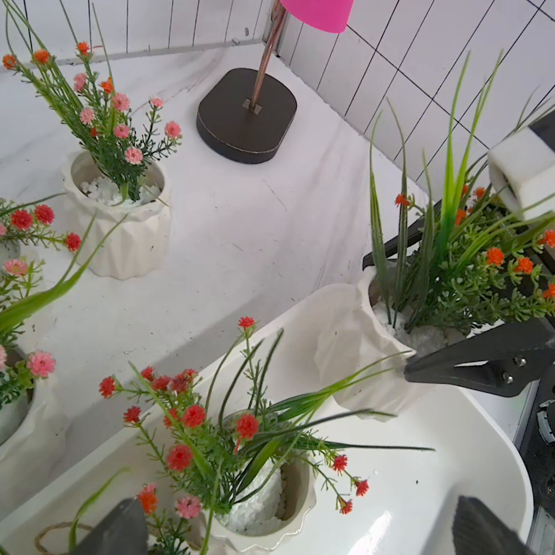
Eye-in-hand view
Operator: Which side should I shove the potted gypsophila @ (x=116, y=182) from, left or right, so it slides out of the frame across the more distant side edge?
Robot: Left.
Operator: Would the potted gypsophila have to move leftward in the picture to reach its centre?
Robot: No.
